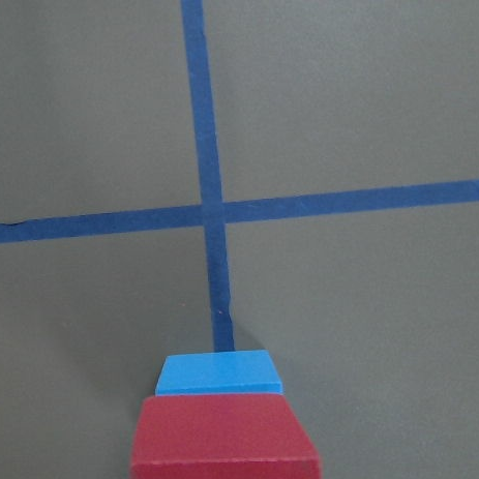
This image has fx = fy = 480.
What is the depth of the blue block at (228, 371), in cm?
19.9
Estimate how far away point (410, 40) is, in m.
0.22
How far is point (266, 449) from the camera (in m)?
0.13
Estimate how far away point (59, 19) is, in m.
0.23
